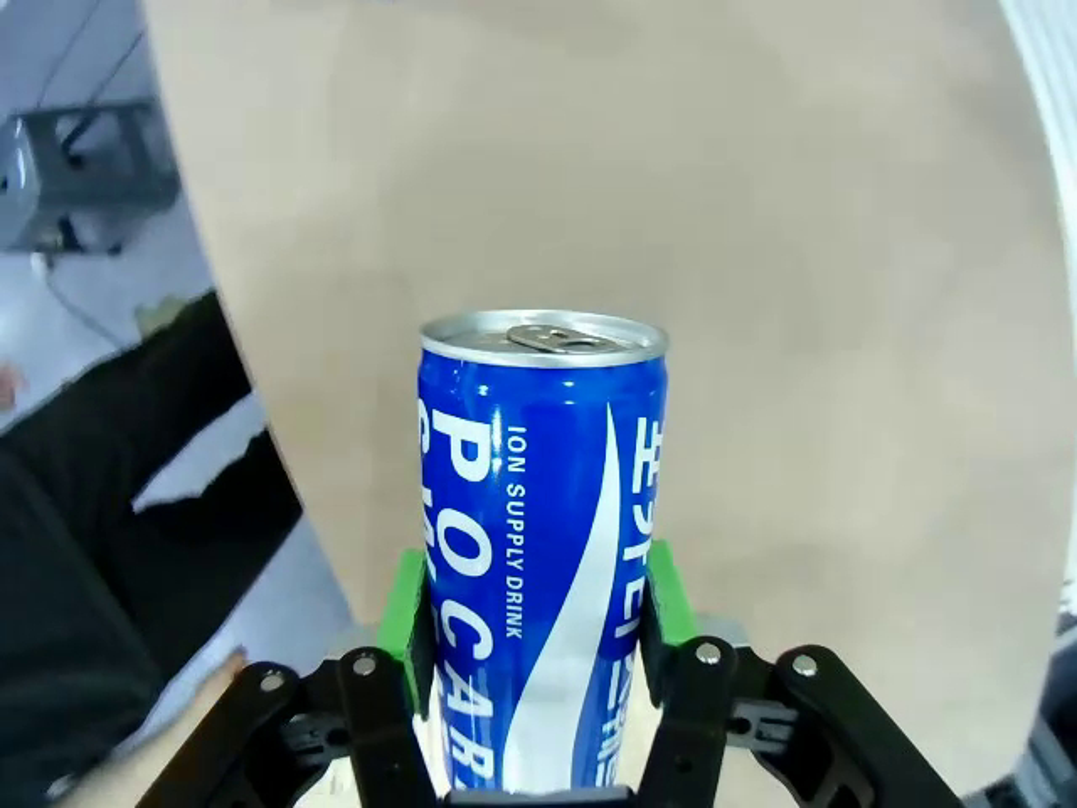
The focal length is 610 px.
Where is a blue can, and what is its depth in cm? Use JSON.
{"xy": [541, 403], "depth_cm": 10.3}
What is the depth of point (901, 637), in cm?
40.7
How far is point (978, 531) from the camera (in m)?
0.374
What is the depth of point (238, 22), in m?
0.327
